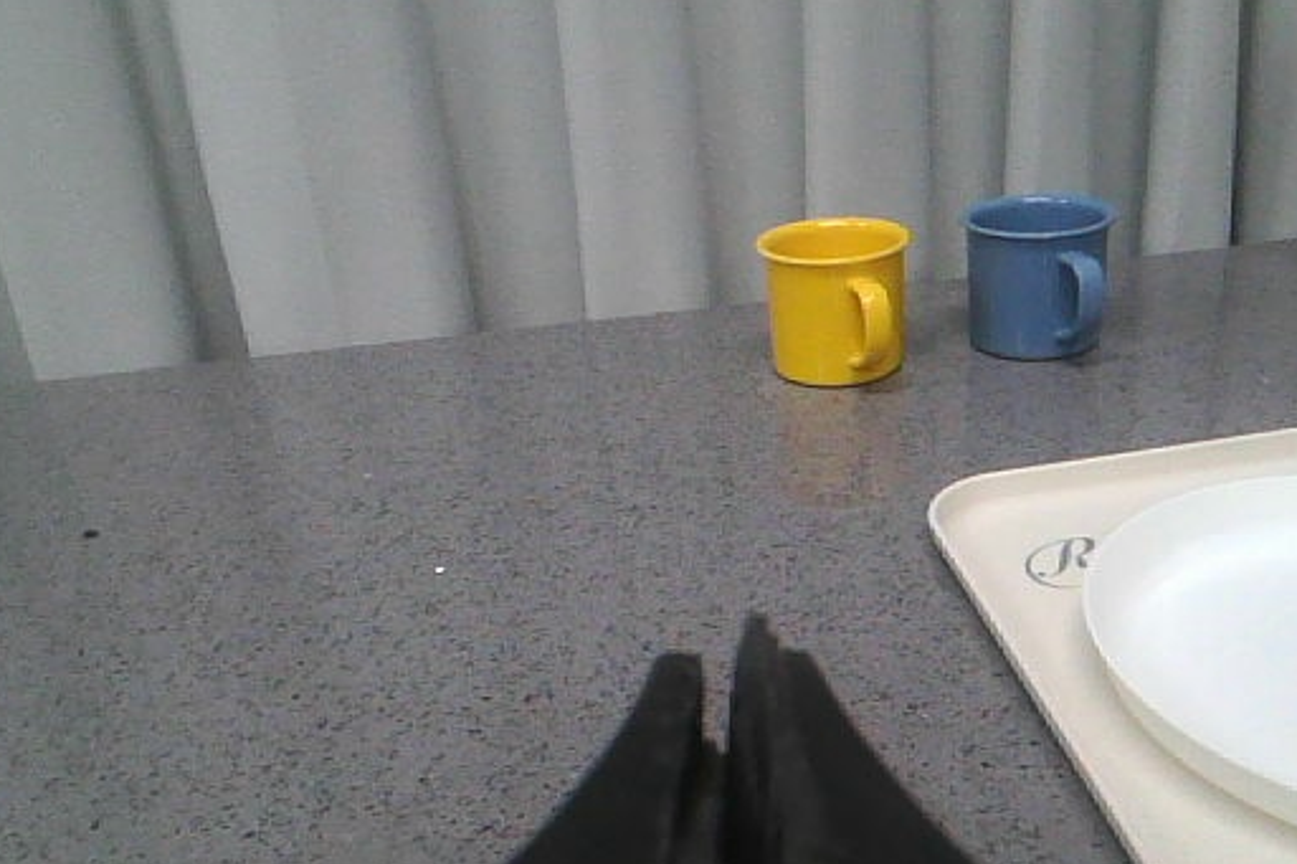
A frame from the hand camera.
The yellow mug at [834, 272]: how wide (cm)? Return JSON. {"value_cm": 6.6}
